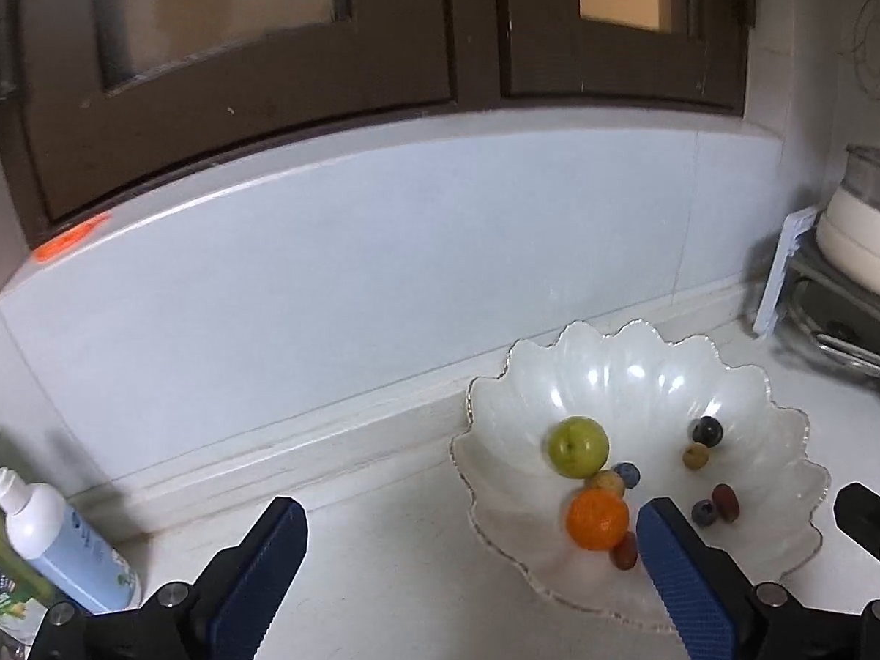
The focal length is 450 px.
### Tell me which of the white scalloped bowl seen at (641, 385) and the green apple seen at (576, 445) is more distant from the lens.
the white scalloped bowl

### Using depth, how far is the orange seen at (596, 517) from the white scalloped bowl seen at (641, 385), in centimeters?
15.8cm

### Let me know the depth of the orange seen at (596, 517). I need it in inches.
11.0in

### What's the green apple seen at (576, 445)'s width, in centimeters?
4.6cm

